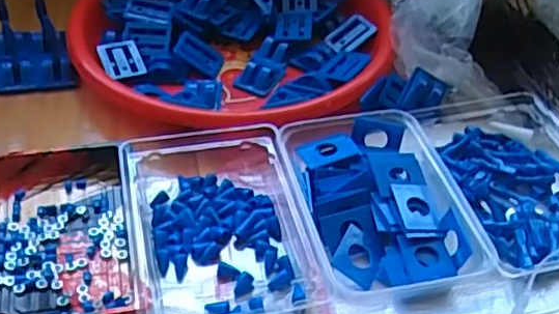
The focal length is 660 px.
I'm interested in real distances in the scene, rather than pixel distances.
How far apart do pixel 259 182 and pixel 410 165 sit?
118 millimetres

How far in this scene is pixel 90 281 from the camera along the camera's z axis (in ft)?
1.452

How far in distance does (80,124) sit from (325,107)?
0.691 feet

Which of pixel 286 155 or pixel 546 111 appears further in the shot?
pixel 546 111

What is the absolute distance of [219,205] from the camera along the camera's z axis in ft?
1.615

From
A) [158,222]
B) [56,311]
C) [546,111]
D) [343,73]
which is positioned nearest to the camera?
[56,311]

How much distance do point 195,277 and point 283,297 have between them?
2.48 inches

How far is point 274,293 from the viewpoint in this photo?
443 mm

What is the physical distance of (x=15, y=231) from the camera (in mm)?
469

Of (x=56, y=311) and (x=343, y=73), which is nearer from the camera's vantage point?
(x=56, y=311)

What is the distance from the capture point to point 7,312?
420 mm

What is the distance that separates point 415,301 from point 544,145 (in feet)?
0.627

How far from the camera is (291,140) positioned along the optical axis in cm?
51.7

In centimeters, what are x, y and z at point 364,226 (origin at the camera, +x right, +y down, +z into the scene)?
(6.1, 5.0, 47.3)

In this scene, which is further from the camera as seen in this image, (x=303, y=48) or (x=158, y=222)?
(x=303, y=48)

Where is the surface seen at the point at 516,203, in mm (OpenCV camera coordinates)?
(182, 36, 504)

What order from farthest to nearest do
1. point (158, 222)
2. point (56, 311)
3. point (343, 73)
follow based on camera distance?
point (343, 73) → point (158, 222) → point (56, 311)

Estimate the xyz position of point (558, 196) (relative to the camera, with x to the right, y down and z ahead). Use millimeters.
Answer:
(216, 31, 510)

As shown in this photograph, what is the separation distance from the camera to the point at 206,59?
2.042ft

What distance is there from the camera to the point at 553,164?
519mm

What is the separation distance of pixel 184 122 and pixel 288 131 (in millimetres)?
94

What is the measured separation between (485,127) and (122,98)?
308 millimetres

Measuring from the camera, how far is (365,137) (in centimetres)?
53.1
